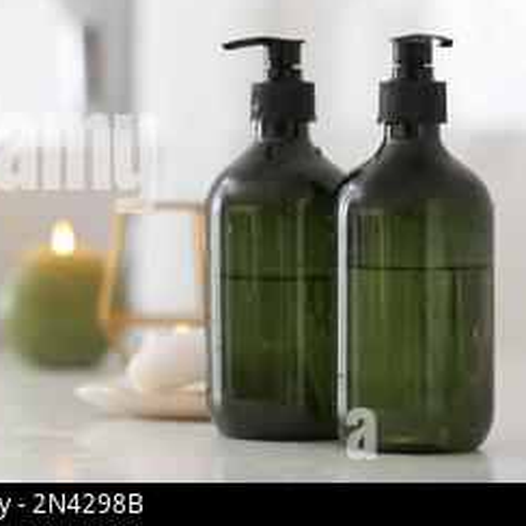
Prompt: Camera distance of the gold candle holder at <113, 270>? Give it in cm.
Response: 178.6 centimetres.

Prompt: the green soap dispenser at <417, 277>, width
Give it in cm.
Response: 7.2 centimetres.

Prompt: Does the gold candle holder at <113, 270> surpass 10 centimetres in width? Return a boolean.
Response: False

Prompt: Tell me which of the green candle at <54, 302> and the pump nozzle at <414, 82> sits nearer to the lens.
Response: The pump nozzle.

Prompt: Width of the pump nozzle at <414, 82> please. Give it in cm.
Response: 3.0 centimetres.

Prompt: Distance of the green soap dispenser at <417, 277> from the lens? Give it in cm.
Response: 140.7 centimetres.

